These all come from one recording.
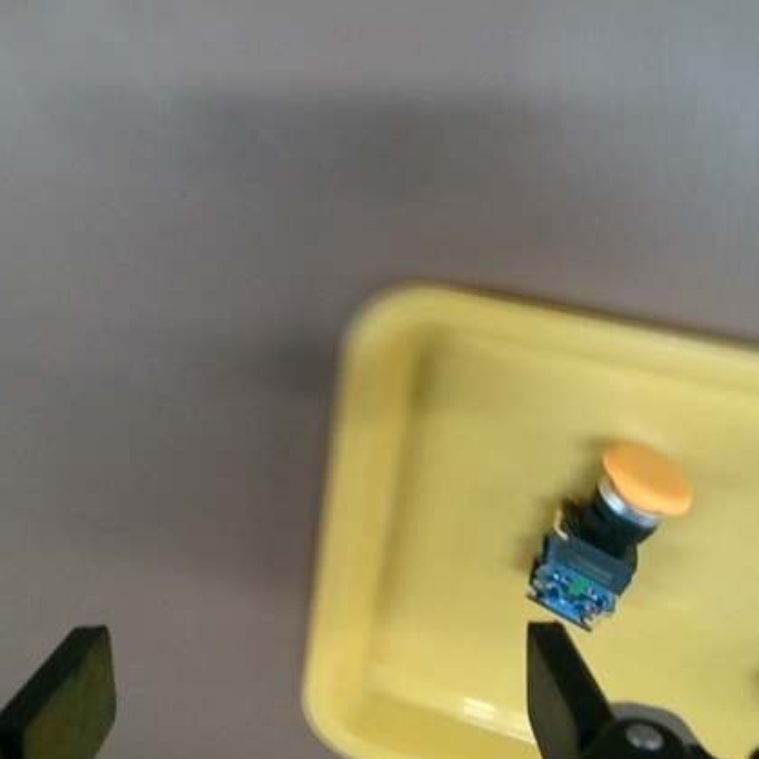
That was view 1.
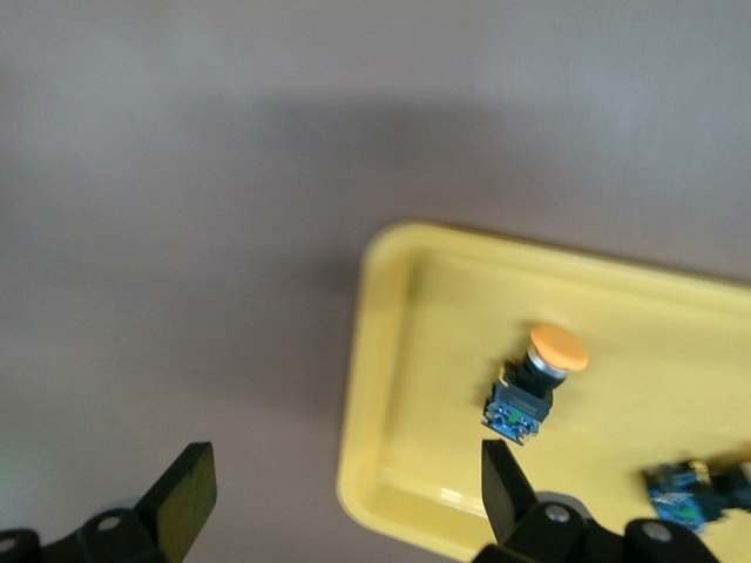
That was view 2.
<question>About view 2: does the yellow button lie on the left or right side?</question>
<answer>right</answer>
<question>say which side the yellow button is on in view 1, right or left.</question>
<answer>right</answer>
